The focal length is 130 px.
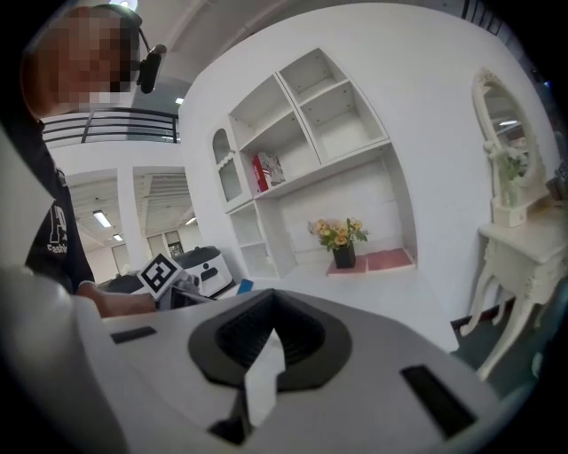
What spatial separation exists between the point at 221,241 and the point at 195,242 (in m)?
5.234

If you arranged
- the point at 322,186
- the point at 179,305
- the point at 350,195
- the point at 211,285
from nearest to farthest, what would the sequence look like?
the point at 179,305
the point at 350,195
the point at 322,186
the point at 211,285

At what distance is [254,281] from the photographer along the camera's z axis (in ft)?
2.818

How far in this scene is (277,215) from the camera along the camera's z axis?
0.885 m

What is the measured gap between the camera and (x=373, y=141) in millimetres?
387

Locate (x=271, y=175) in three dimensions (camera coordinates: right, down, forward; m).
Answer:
(-0.047, -0.298, 0.759)

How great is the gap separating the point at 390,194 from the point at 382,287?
1.527ft

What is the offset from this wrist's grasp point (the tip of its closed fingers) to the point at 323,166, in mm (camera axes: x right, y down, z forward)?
(191, -301, 408)

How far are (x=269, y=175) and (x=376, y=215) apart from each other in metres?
0.637

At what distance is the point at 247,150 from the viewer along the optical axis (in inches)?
29.61

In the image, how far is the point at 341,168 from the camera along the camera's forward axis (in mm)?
614

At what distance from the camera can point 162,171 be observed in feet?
5.158

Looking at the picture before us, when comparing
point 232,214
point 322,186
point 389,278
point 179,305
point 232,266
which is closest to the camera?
point 179,305

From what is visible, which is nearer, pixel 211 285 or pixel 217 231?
pixel 211 285

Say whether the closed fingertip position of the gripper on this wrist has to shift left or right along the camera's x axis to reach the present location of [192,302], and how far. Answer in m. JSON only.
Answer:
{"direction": "left", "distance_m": 0.119}

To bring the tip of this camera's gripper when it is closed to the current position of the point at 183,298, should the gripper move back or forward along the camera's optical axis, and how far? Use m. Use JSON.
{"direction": "forward", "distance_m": 0.055}

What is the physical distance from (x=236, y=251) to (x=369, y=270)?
3.831ft

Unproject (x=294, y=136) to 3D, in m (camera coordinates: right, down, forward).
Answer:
(0.093, -0.555, 0.737)

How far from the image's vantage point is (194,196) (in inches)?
64.54

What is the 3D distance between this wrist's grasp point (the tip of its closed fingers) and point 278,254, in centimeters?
71.0

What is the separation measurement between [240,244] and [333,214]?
646mm

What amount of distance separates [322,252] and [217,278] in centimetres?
92.4

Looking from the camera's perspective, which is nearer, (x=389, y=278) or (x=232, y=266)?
(x=389, y=278)

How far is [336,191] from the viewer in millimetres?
720

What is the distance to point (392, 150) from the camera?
1.227 feet

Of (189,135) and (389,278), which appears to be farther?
(189,135)

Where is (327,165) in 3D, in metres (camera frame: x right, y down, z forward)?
(0.196, -0.248, 0.506)
